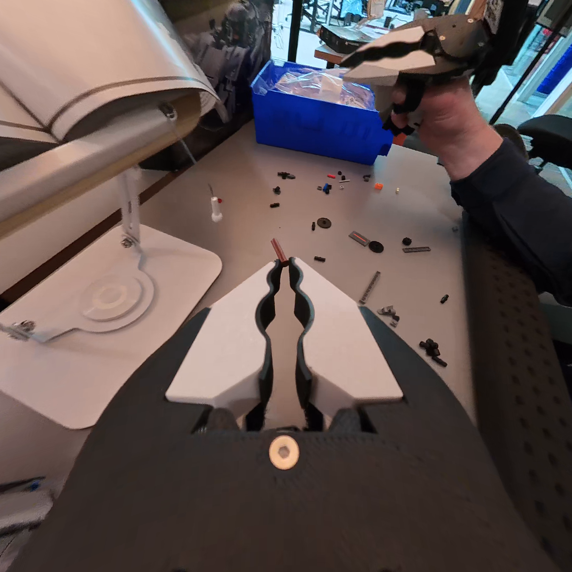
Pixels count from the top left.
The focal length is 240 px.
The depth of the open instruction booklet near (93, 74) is 5.2 in.
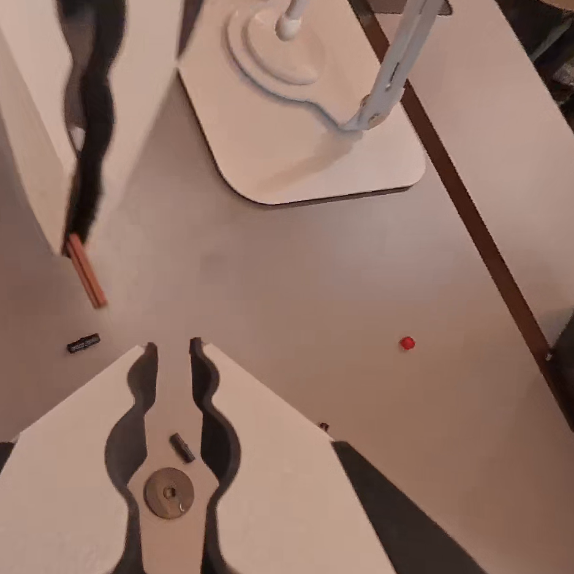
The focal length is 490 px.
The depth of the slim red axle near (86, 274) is 5.7 in.
